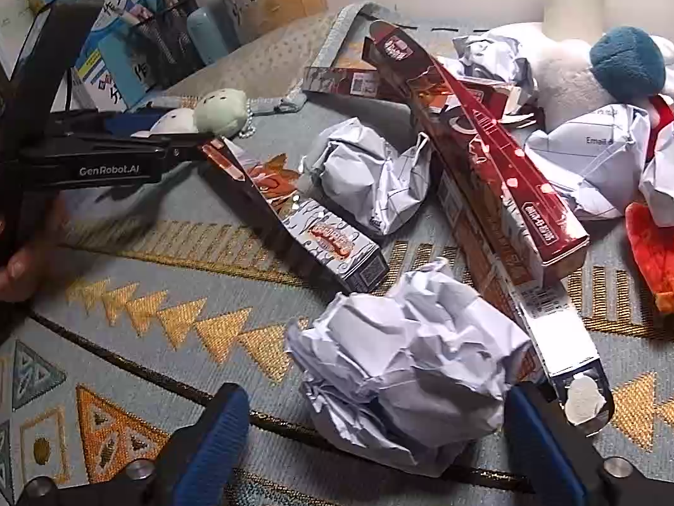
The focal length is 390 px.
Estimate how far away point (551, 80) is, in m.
0.16
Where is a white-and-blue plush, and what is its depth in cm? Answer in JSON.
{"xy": [623, 70], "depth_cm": 12.7}
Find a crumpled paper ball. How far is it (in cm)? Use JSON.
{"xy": [408, 380], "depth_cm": 8.5}
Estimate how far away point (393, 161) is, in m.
0.16
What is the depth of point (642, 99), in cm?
13.2
